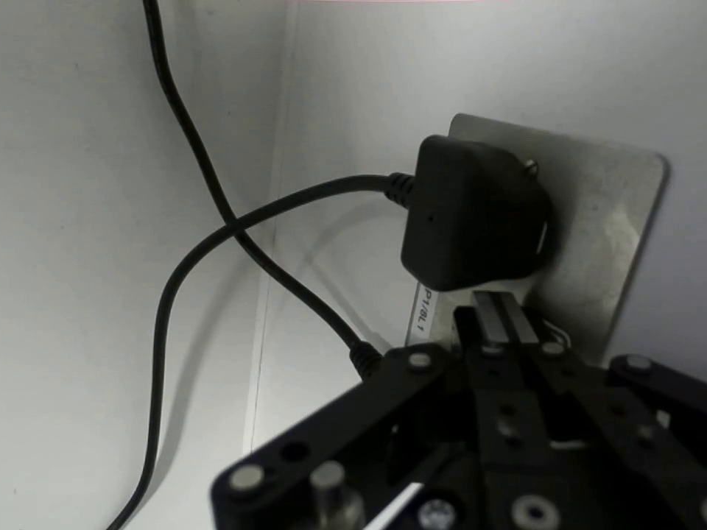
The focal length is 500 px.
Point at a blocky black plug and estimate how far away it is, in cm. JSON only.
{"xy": [479, 203], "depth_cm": 15.1}
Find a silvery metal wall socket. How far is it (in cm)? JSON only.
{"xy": [603, 177], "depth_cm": 14.1}
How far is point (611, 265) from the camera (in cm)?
14.0
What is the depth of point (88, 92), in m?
0.261
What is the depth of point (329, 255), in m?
0.280
